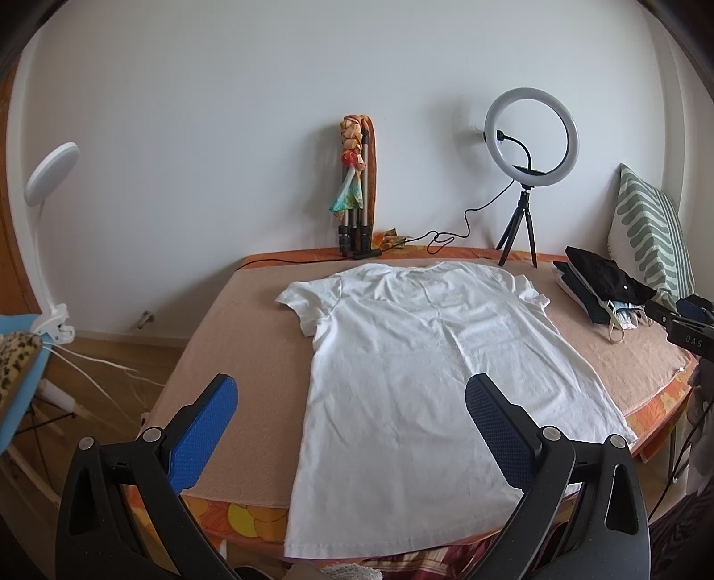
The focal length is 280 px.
- estimated depth of the spot at <310, 507>: 18.1 cm.
- camera depth of the spot at <332, 156>: 55.8 cm.
- pixel of the white T-shirt: <402, 357>
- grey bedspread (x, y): Not in frame.
- pixel of the orange flowered cover: <241, 518>
